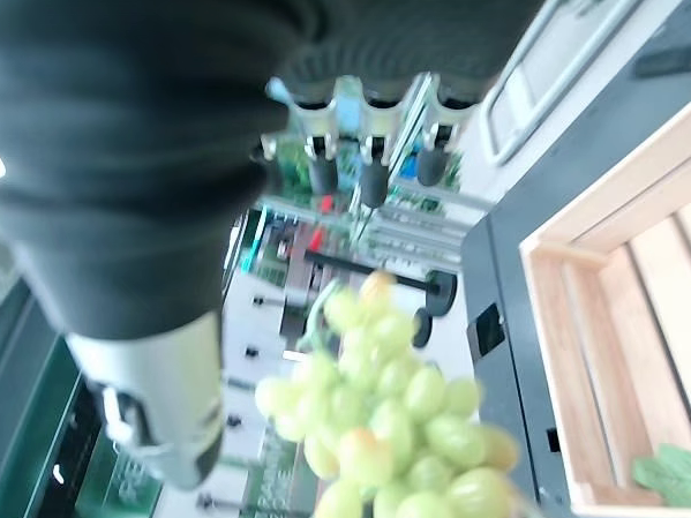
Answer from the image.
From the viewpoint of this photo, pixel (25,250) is 5.9 cm away.
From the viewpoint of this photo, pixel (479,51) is 8.0 cm away.
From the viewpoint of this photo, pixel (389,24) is 7.0 cm away.
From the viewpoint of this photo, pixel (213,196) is 6.5 cm away.
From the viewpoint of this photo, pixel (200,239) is 6.7 cm away.
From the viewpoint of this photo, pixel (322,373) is 13.9 cm away.
